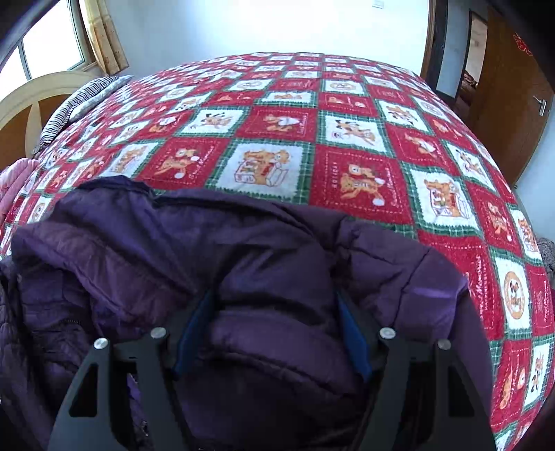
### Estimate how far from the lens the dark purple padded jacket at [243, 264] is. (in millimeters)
111 mm, roughly.

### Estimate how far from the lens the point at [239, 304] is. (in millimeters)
105 mm, roughly.

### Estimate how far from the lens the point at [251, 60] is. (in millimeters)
552 mm, roughly.

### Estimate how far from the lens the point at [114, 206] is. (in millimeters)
124 mm, roughly.

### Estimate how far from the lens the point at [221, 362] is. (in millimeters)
85 mm, roughly.

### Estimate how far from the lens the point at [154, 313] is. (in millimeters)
104 mm, roughly.

